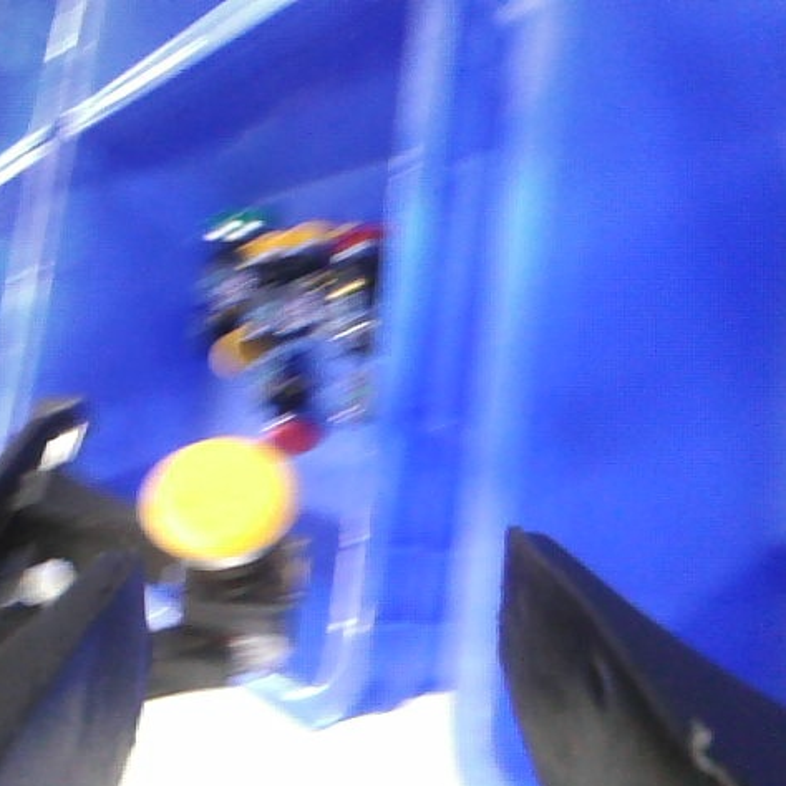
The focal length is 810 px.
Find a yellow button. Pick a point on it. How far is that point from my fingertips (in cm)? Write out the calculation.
Where the fingertips would meet: pixel (323, 601), depth: about 11.7 cm
Yellow button: pixel (218, 501), depth: about 19.6 cm
Forward = object depth - fingertip depth = 19.6 - 11.7 = 7.9 cm
Right of the fingertips: about -2.5 cm
Down from the fingertips: about -0.3 cm
Distance = sqrt(forward^2 + right^2 + down^2) = sqrt(7.9^2 + (-2.5)^2 + (-0.3)^2) = 8.3 cm
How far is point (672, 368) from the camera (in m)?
0.267
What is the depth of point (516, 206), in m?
0.233
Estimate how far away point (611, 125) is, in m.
0.252
